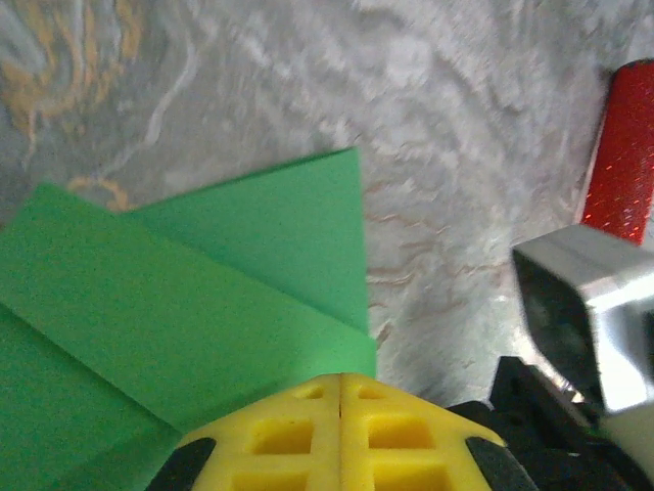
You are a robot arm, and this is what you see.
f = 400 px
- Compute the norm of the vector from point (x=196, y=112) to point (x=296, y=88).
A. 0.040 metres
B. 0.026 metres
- B
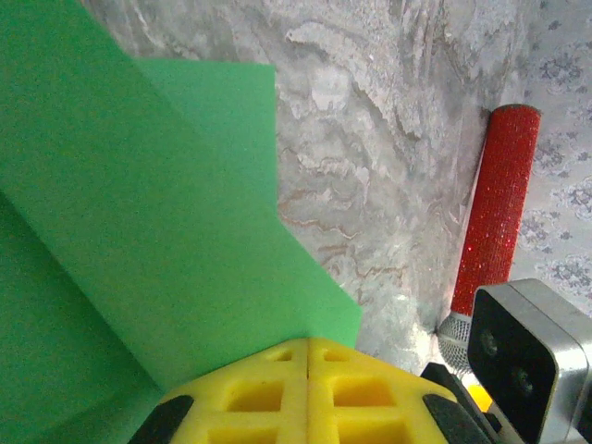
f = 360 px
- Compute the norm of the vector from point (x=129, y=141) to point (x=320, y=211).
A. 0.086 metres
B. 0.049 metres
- A
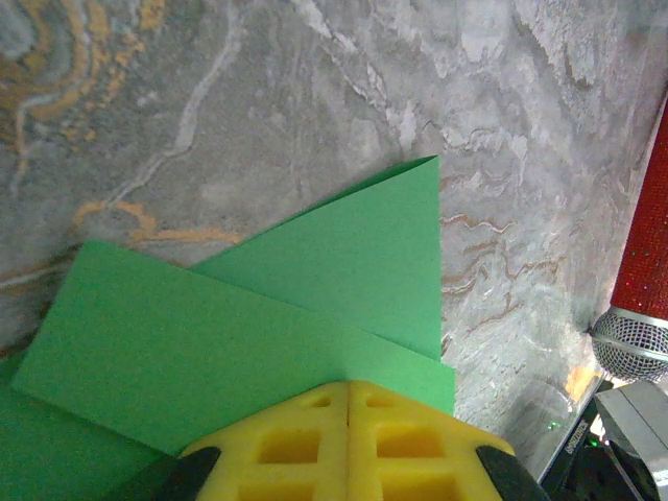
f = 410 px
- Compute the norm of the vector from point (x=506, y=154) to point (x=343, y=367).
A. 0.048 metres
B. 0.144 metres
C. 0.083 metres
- C
